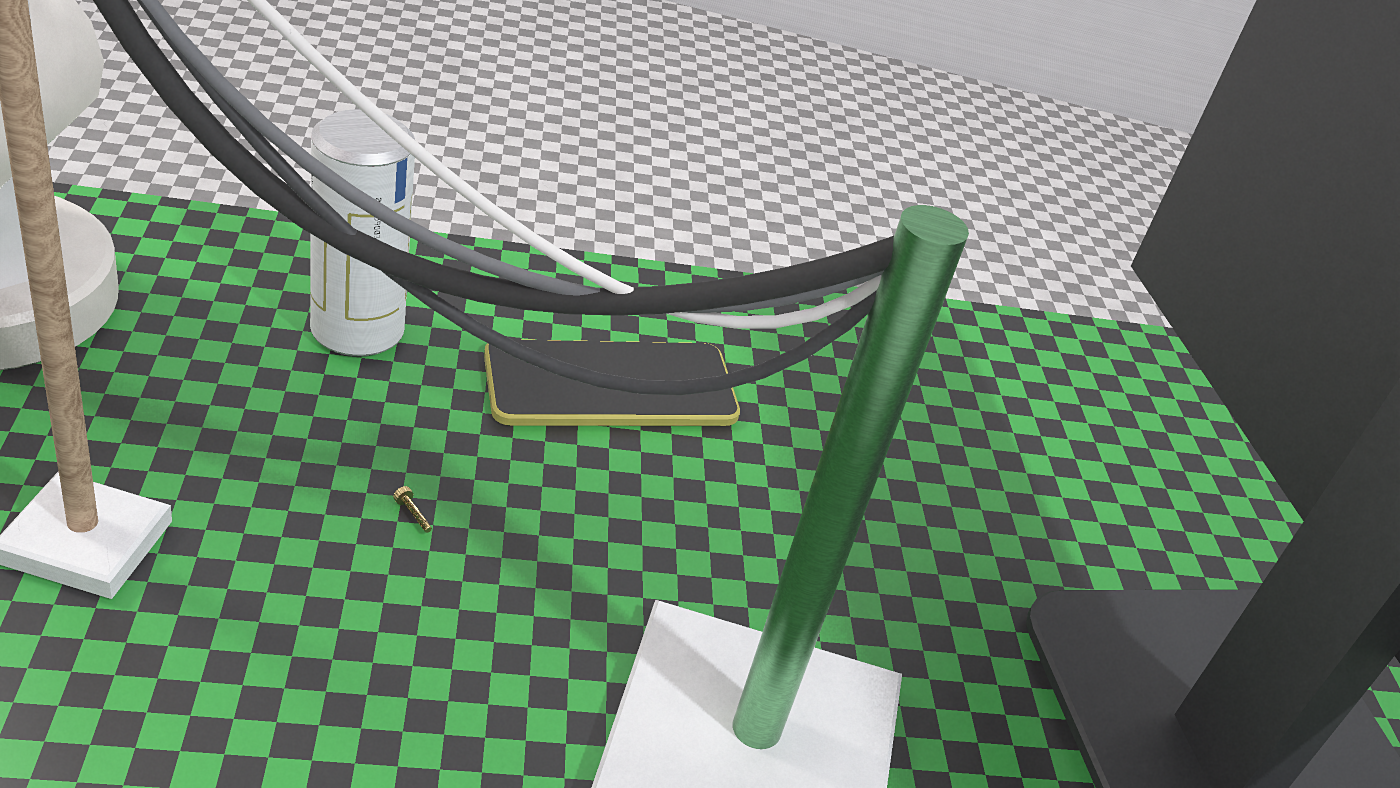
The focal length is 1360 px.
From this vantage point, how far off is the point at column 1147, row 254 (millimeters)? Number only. 756
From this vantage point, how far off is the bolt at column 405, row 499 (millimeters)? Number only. 691
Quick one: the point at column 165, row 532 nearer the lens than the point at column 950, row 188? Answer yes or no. Yes
